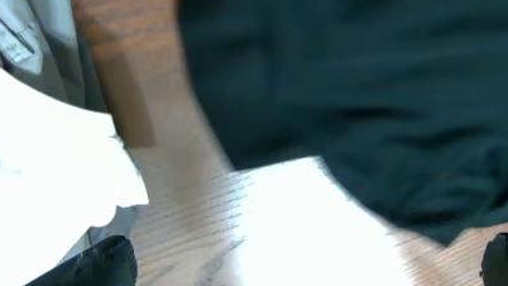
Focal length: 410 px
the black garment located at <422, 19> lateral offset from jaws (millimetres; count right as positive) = +100
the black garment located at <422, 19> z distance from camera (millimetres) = 369
